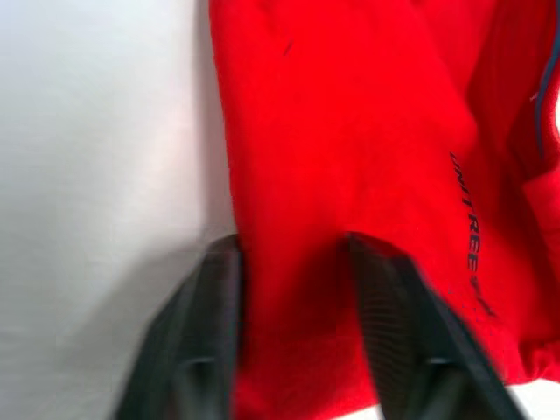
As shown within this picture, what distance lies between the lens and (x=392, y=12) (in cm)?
14.3

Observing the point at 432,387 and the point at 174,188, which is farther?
the point at 174,188

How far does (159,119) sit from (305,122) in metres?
0.044

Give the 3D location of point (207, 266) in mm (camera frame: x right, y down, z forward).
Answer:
(-15, 13, 72)

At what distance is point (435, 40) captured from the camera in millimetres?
163

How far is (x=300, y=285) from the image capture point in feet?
0.291

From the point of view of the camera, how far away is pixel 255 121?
0.318ft

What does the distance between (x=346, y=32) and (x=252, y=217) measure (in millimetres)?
86

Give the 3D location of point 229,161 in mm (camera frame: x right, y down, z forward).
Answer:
(-14, -13, 96)

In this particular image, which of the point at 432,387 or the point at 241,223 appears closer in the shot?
the point at 432,387

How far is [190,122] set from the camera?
0.107 meters

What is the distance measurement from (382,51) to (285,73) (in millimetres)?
55

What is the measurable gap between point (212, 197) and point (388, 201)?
60 millimetres

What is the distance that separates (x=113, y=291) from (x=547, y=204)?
0.164 metres

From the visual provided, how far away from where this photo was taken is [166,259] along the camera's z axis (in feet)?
0.306

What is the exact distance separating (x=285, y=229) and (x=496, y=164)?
12.4cm

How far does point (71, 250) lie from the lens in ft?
0.268

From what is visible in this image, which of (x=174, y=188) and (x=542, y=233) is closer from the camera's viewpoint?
(x=174, y=188)

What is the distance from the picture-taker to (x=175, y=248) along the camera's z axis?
0.095 metres

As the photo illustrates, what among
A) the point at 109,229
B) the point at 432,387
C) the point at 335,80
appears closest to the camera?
the point at 432,387

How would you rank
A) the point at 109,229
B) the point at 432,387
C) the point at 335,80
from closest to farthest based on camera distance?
the point at 432,387, the point at 109,229, the point at 335,80

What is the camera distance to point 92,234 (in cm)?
8.5

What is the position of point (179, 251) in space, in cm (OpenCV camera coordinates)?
(-2.8, 1.2, 9.6)
